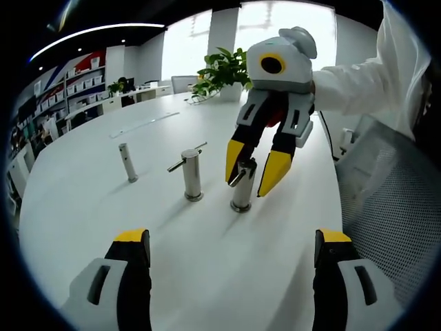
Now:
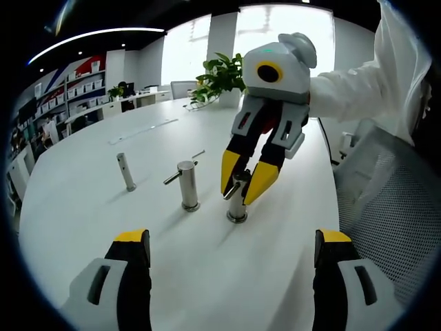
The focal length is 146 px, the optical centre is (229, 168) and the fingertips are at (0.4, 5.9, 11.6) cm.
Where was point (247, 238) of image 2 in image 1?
[251, 228]
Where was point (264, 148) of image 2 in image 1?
[275, 137]
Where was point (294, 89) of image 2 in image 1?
[297, 79]
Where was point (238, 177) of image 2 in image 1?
[244, 165]
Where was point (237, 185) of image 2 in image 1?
[242, 172]
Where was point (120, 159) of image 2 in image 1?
[122, 149]
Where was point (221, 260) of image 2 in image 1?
[225, 250]
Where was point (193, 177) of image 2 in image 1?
[197, 166]
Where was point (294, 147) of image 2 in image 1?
[304, 135]
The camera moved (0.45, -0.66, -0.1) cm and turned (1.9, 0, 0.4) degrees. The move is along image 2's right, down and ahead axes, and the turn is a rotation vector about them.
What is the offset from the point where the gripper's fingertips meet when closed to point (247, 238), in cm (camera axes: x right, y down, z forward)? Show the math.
Same point in image 1: (251, 228)
Lens distortion: small
With the camera's turn undone = (251, 228) rotated by (-1.9, 0, -0.4) degrees = (252, 234)
Disparity in x = 252 - 247 = 5 px, too small to triangulate
Estimated depth ≈ 15.5 cm
Right of the camera ≈ 2.0 cm
Down from the camera ≈ 8.2 cm
From the fingertips = (right, down, depth) - fingertips = (2.0, 8.2, 15.5) - (0.4, 5.9, 11.6) = (1.6, 2.3, 3.9) cm
Between the fingers? no
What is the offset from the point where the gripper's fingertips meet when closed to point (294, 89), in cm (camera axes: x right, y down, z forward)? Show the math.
Same point in image 1: (297, 79)
Lens distortion: too large to triangulate
Estimated depth ≈ 12.5 cm
Right of the camera ≈ 6.7 cm
Down from the camera ≈ -8.2 cm
From the fingertips = (right, down, depth) - fingertips = (6.7, -8.2, 12.5) - (0.4, 5.9, 11.6) = (6.3, -14.1, 0.9) cm
Between the fingers? no
